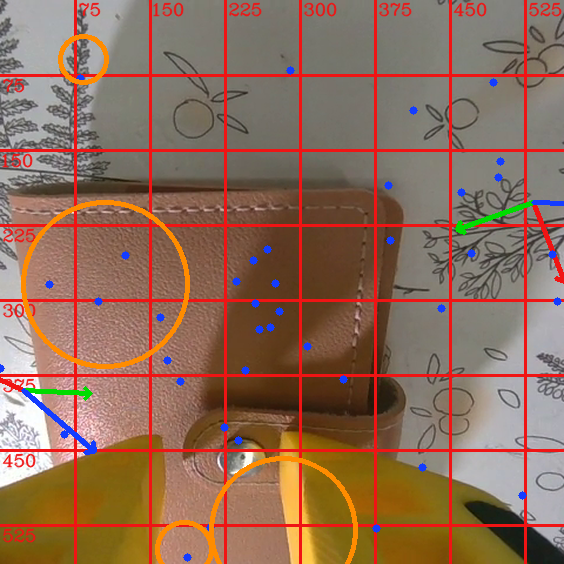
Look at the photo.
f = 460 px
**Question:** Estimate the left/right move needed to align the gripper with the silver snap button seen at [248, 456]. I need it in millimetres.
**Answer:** right 5

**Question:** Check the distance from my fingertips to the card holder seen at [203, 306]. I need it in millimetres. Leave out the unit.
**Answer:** 32

